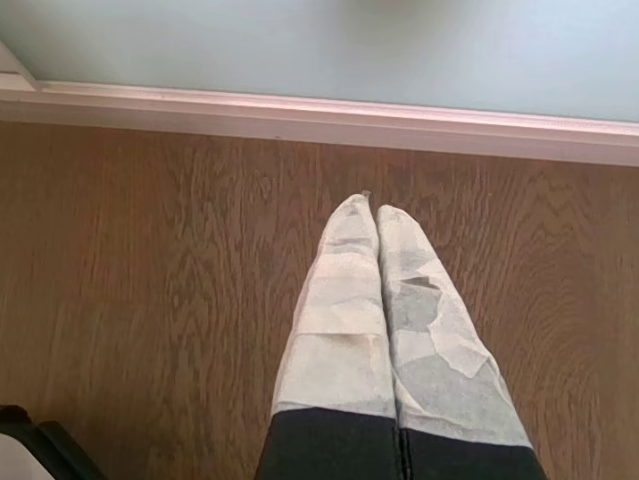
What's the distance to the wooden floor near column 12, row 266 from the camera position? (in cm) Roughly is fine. about 71 centimeters
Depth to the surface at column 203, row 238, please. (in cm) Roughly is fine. about 73 centimeters
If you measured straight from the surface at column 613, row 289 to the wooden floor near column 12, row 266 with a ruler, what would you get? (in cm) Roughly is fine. about 76 centimeters
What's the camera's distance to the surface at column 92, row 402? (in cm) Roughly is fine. about 68 centimeters
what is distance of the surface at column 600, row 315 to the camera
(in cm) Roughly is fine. about 72 centimeters
